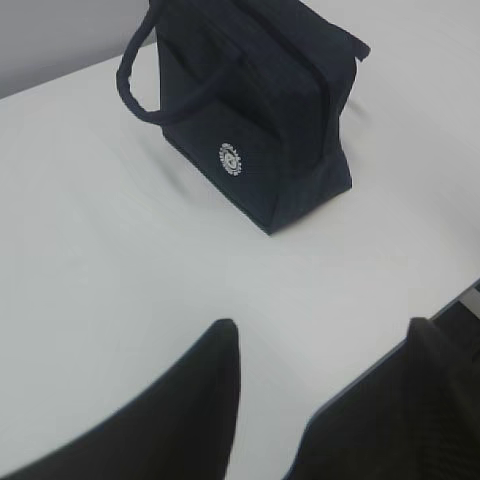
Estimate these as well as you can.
> fingertips to the bag at pixel <257, 72>, full move in tool frame pls
4.9 centimeters to the left / 4.7 centimeters up / 31.8 centimeters forward
> Question for the scene: gripper goes 82 centimeters ahead in its facing direction — is the small round white logo at pixel <230, 160> still beyond it?
no
> So is the small round white logo at pixel <230, 160> left of the fingers, or right of them?
left
